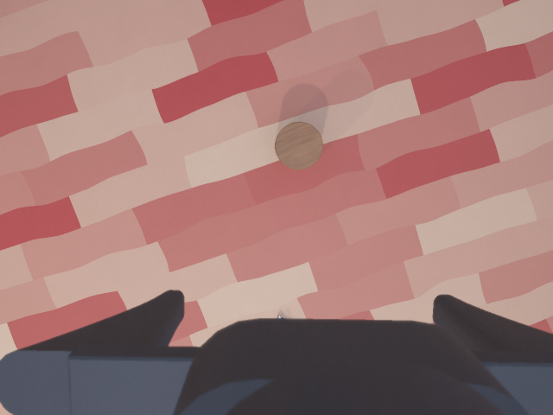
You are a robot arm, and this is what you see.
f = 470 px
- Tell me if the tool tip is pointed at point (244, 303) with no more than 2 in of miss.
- No
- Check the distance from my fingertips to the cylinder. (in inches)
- ~8 in
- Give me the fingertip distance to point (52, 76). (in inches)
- ~11 in
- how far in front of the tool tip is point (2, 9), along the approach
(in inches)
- ~8 in
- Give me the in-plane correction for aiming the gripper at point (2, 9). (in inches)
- Left 8 in; up 6 in
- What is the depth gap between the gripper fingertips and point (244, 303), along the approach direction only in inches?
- ~8 in
